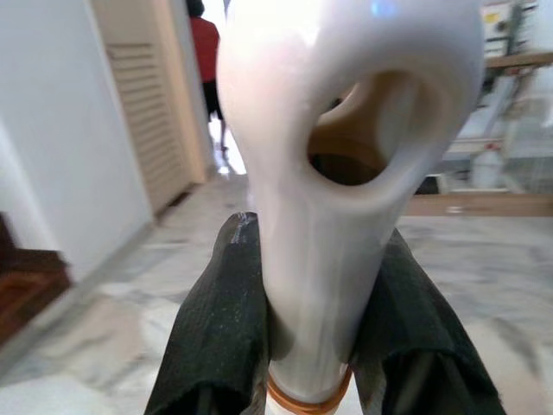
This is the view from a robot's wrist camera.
I'd like the distance from the camera to the spot at pixel (314, 36). No need to be exact. Spell it out. -> Five centimetres
How far back from the lens is the spot at pixel (340, 361)? No need to be exact. Spell it out. -> Seven centimetres
How far is the spot at pixel (339, 346) from me, looking through this camera? No need to be exact. Spell it out. -> Seven centimetres
Need depth of the spot at pixel (309, 355) from the camera. No need to be exact. Spell it out. -> Seven centimetres
From the camera, how far is the spot at pixel (238, 261)? No need to be exact. Spell it out. -> Seven centimetres
How far is the spot at pixel (328, 354) from where the picture was taken? No need to be exact. Spell it out. -> Seven centimetres
